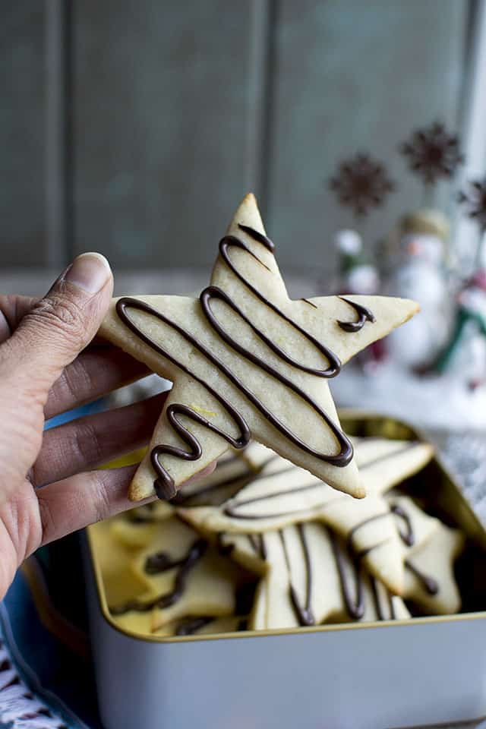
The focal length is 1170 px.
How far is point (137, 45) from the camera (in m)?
1.03
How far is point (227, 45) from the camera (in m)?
1.04
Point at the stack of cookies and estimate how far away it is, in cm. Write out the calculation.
Position in the image: (282, 547)
Endpoints: (103, 566), (459, 532)
Size in pixels = √((459 - 103)² + (566 - 532)²) = 358 px
True size ≈ 15.4 cm
Depth = focal length · true size / size in pixels = 1170 · 15.4 / 358 = 50.3 cm
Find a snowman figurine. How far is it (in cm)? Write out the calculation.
Position in the image: (421, 288)
Endpoints: (418, 370), (424, 209)
Size in pixels = √((424 - 418)² + (370 - 209)²) = 161 px
True size ≈ 10.0 cm
Depth = focal length · true size / size in pixels = 1170 · 10.0 / 161 = 72.7 cm
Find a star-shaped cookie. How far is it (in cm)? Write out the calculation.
Position in the image: (248, 363)
Endpoints: (132, 481), (412, 301)
Size in pixels = √((412 - 132)² + (481 - 301)²) = 333 px
True size ≈ 12.9 cm
Depth = focal length · true size / size in pixels = 1170 · 12.9 / 333 = 45.3 cm
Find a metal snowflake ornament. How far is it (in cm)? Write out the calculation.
Position in the image: (432, 153)
Endpoints: (411, 134), (453, 171)
Size in pixels = √((453 - 411)² + (171 - 134)²) = 56 px
True size ≈ 3.3 cm
Depth = focal length · true size / size in pixels = 1170 · 3.3 / 56 = 68.9 cm
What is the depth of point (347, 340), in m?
0.46
